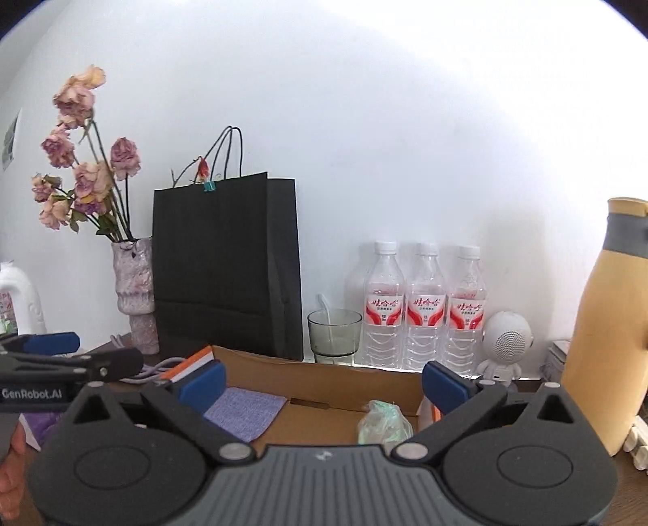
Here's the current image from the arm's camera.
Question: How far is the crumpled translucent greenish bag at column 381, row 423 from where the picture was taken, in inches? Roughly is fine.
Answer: 11

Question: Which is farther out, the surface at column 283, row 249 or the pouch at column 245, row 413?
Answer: surface at column 283, row 249

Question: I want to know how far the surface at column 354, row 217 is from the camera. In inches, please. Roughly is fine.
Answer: 19

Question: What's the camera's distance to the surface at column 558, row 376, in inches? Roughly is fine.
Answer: 14

